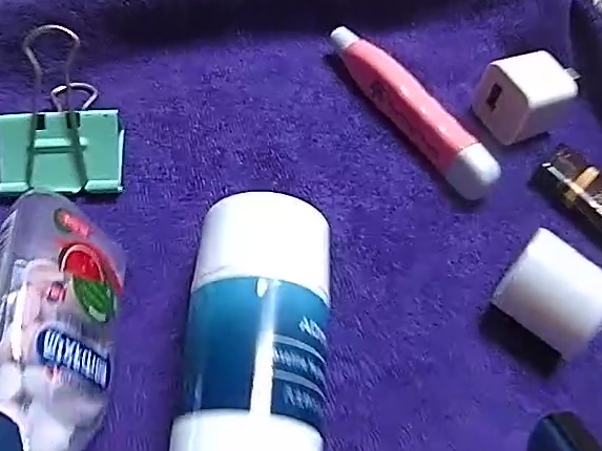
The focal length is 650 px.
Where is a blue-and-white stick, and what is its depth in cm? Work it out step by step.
Pixel: (252, 344)
Edge pixels: (181, 344), (326, 357)
Apparent span = sqrt((326 - 181)**2 + (357 - 344)**2) = 146 px
Physical span ~ 3.4 cm
Distance from the camera = focal length * physical span / apparent span = 650 * 3.4 / 146 = 15.1 cm
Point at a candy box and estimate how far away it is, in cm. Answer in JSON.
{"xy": [56, 307], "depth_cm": 14.3}
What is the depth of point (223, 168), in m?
0.212
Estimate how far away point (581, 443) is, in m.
0.096
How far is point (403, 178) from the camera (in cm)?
21.9
